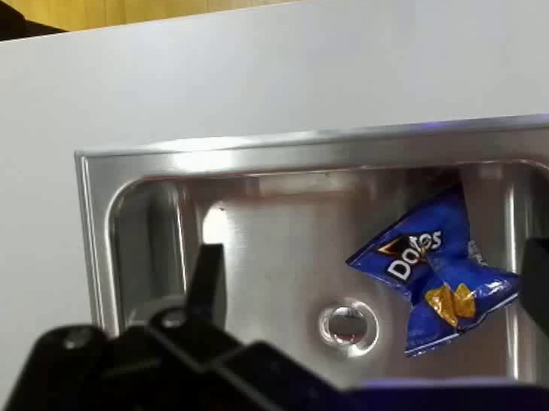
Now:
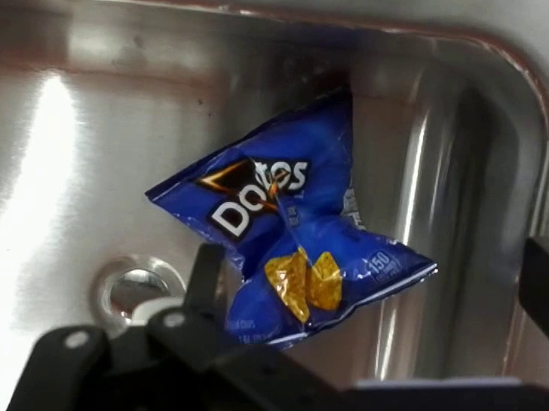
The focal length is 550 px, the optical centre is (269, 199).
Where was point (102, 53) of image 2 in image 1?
[305, 182]
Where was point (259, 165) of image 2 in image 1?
[411, 237]
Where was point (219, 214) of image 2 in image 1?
[392, 268]
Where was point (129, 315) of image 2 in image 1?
[342, 336]
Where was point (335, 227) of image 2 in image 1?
[465, 267]
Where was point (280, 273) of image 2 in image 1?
[435, 299]
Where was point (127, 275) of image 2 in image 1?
[336, 311]
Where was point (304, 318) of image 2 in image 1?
[455, 324]
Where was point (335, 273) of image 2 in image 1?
[469, 295]
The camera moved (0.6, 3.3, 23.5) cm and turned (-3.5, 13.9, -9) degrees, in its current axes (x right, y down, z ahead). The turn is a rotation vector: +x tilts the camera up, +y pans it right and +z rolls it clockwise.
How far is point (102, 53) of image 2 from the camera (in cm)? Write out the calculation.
In image 1: (305, 182)
Lens distortion: small
Without the rotation = (305, 182) rotated by (3.5, -13.9, 9) degrees = (176, 143)
Shift in y = 143 − 53 = 90 px
Pixels from centre = 143 − 199 = -56 px
Depth = (focal length × move down − pixels from centre × move ahead) ÷ shift = (550 × 3.3 − (-56) × 23.5) ÷ 90 = (1815 − (-1316)) ÷ 90 = 3131 ÷ 90 = 34.8 cm
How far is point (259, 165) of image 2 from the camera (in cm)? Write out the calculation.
In image 1: (411, 237)
Lens distortion: small
Without the rotation = (411, 237) rotated by (3.5, -13.9, 9) degrees = (270, 213)
Shift in y = 213 − 165 = 48 px
Pixels from centre = 213 − 199 = 14 px
Depth = (focal length × move down − pixels from centre × move ahead) ÷ shift = (550 × 3.3 − 14 × 23.5) ÷ 48 = (1815 − 329) ÷ 48 = 1486 ÷ 48 = 31.0 cm
